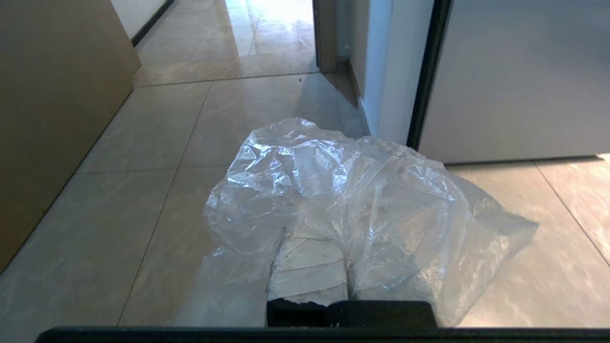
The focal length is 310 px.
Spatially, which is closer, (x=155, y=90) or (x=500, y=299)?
(x=500, y=299)

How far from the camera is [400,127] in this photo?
37.62 inches

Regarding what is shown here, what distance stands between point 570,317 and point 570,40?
635mm

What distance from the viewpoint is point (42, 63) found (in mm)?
1041

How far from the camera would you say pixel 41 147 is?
1019 mm

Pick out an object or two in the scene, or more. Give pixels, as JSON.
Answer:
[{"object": "bag", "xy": [353, 200]}]

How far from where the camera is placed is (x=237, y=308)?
75.0 cm

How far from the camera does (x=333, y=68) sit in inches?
59.25

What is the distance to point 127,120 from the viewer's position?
1.37 m

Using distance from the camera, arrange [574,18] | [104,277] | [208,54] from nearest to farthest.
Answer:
[574,18]
[104,277]
[208,54]

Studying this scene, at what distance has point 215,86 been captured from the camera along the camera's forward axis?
1.51m

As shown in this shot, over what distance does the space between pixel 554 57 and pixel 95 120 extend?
156.8 centimetres

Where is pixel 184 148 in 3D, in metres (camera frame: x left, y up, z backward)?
(0.471, 0.098, -1.201)

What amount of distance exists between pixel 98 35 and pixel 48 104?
0.45m

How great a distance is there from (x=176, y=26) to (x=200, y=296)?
198.9cm

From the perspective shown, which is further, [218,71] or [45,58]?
[218,71]

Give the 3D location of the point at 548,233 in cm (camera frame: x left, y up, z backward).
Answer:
(-65.6, -16.2, -82.8)

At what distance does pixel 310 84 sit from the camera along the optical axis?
1453mm
